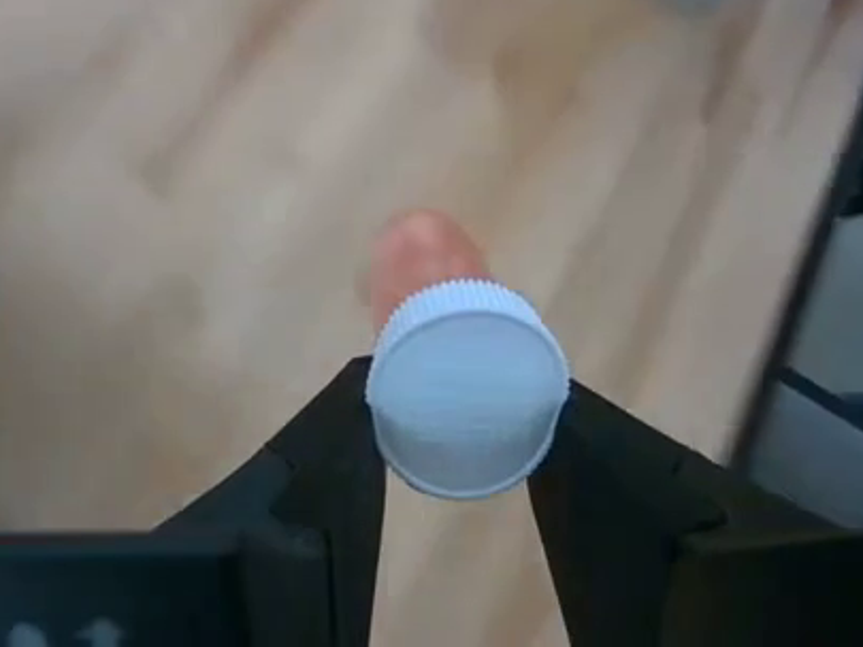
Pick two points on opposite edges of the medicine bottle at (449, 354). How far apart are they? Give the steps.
True span ≈ 2.5 cm
Edge pixels: (374, 353), (566, 358)
Apparent span = √((566 - 374)² + (358 - 353)²) = 192 px
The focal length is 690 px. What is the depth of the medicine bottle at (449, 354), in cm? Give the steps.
Distance from the camera = focal length · true span / apparent span = 690 · 2.5 / 192 = 9.0 cm
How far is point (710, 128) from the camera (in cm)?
39.4
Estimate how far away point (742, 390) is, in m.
0.39
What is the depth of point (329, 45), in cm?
30.5
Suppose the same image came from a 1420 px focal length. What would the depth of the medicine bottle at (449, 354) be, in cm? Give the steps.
Distance from the camera = focal length · true span / apparent span = 1420 · 2.5 / 192 = 18.5 cm
